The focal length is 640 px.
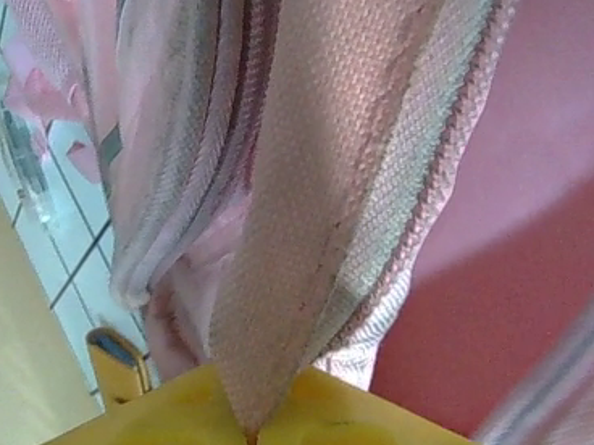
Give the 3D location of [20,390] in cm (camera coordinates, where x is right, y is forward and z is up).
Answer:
(-30.9, 70.1, -18.8)

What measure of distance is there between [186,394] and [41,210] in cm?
52.4

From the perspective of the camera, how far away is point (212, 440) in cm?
7.1

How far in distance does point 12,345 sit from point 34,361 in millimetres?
32

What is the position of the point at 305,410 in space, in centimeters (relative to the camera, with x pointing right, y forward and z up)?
(0.1, 7.7, -2.2)

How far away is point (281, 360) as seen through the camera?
0.08 m

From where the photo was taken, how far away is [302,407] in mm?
78

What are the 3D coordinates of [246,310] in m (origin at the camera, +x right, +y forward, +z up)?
(-0.006, 0.080, -0.011)

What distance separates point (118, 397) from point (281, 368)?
0.50m

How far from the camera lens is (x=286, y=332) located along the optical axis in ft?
0.26

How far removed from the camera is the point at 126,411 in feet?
0.25

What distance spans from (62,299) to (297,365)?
60.0cm

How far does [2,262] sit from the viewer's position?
0.74m

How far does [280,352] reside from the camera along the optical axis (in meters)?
0.08

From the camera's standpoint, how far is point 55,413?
71.0 centimetres

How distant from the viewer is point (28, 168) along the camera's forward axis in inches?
21.44
